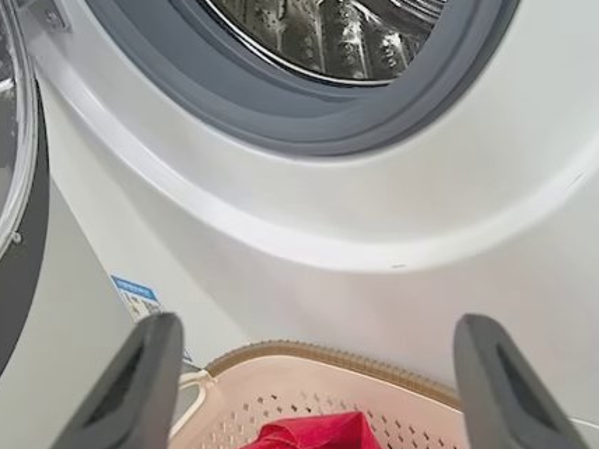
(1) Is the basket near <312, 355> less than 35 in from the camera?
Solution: yes
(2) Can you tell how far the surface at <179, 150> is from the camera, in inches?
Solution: 21.5 in
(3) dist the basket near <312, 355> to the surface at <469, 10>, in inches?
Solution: 12.0 in
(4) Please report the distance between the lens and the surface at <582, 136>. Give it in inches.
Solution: 13.2 in
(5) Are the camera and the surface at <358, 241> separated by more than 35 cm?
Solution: yes
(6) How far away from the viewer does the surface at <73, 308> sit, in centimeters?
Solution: 97.1 cm
